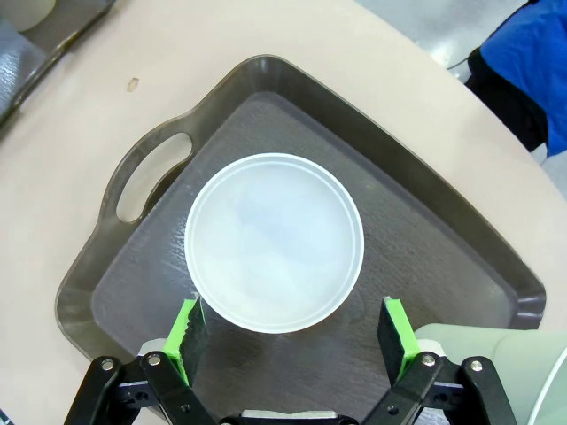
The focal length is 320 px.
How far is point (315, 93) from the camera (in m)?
0.258
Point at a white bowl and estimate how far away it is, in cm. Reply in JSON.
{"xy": [275, 242], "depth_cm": 24.2}
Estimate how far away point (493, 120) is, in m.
0.316
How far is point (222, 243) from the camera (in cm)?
22.4
